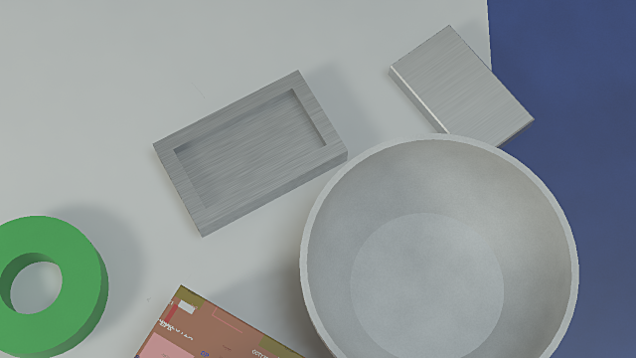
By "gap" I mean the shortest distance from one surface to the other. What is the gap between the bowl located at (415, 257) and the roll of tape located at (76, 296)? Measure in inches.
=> 4.1
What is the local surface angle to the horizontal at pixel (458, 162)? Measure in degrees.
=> 75
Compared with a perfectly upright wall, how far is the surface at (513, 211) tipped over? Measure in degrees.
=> 28
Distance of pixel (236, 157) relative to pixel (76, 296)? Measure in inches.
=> 4.4
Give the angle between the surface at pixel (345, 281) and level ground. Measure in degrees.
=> 43
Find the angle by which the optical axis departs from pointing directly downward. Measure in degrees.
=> 19
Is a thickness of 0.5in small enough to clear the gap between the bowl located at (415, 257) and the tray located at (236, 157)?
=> Yes
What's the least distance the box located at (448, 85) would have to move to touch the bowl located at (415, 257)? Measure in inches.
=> 0.7
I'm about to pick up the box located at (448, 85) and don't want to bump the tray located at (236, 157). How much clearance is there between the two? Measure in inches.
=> 1.8
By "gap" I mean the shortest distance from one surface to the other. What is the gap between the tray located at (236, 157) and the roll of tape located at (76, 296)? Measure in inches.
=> 2.0
